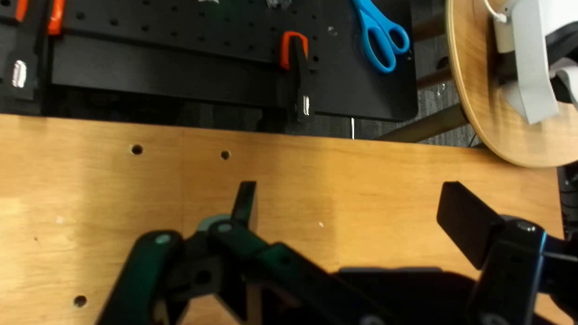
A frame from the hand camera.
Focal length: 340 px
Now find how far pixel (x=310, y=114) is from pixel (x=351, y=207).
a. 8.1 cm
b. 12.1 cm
b
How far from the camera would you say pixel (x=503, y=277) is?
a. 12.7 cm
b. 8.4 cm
b
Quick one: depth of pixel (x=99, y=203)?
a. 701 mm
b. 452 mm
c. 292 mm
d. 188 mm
c
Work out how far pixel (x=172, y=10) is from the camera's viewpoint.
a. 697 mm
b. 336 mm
b
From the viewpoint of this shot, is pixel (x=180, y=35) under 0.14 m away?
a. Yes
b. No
b
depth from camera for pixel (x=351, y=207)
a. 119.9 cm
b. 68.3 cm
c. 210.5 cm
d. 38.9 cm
d
